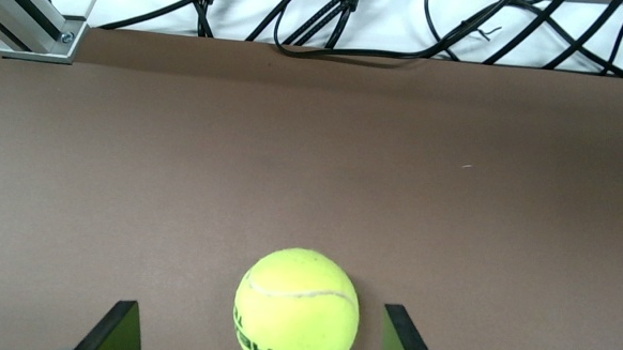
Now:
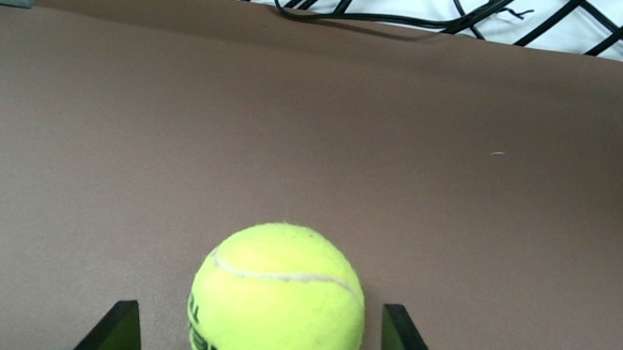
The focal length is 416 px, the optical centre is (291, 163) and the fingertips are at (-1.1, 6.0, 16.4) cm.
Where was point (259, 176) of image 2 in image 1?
[273, 198]
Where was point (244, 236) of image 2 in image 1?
[267, 262]
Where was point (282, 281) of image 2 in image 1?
[296, 298]
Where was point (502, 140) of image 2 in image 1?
[470, 154]
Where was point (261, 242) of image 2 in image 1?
[280, 268]
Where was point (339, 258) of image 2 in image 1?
[337, 274]
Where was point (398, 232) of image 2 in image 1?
[387, 239]
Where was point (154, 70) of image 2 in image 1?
[181, 113]
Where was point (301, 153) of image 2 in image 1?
[306, 177]
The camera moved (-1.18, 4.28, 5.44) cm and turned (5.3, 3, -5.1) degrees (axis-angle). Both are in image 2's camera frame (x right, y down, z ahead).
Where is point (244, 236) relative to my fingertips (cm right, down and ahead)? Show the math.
Match in image 1: (267, 262)
Lens distortion: small
Without the rotation = (267, 262) rotated by (-5.3, -3, 5.1) degrees = (233, 301)
Shift in y = 301 − 236 = 65 px
Pixels from centre = 301 − 163 = 138 px
Depth = (focal length × move down − pixels from centre × move ahead) / shift = (416 × 4.28 − 138 × 5.44) / 65 = (1780.48 − 750.72) / 65 = 1029.76 / 65 = 15.8 cm
Right of the camera = (x − centre x) × depth / focal length = (244 − 291) × 15.8 / 416 = -1.8 cm
Down from the camera = (y − centre y) × depth / focal length = (236 − 163) × 15.8 / 416 = 2.8 cm
Offset = (right, down, depth) − fingertips = (-1.8, 2.8, 15.8) − (-1.1, 6.0, 16.4) = (-0.7, -3.2, -0.6) cm
If I closed now, would that point be between the fingertips? no
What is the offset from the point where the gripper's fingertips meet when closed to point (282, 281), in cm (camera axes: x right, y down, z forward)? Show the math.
Match in image 1: (296, 298)
Lens distortion: small
Without the rotation = (296, 298) rotated by (-5.3, -3, 5.1) degrees = (260, 341)
Shift in y = 341 − 281 = 60 px
Pixels from centre = 341 − 163 = 178 px
Depth = (focal length × move down − pixels from centre × move ahead) / shift = (416 × 4.28 − 178 × 5.44) / 60 = (1780.48 − 968.32) / 60 = 812.16 / 60 = 13.5 cm
Right of the camera = (x − centre x) × depth / focal length = (282 − 291) × 13.5 / 416 = -0.3 cm
Down from the camera = (y − centre y) × depth / focal length = (281 − 163) × 13.5 / 416 = 3.8 cm
Offset = (right, down, depth) − fingertips = (-0.3, 3.8, 13.5) − (-1.1, 6.0, 16.4) = (0.8, -2.2, -2.9) cm
If I closed now, would that point be between the fingertips? no
